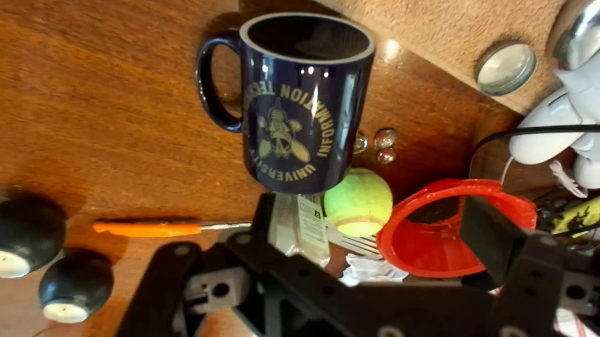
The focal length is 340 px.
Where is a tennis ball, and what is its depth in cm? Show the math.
Location: (359, 201)
Edge pixels: (336, 228), (382, 178)
Size in the image = √((382 − 336)² + (228 − 178)²) = 68 px
Physical size ≈ 6.1 cm
Distance from the camera = focal length × physical size / size in the image = 340 × 6.1 / 68 = 30.5 cm
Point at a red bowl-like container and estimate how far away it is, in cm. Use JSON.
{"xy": [435, 255], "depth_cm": 39.3}
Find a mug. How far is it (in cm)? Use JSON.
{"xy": [304, 117], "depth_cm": 19.5}
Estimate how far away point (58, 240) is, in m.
0.321
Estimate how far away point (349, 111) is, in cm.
20.4
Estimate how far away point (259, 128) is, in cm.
20.9
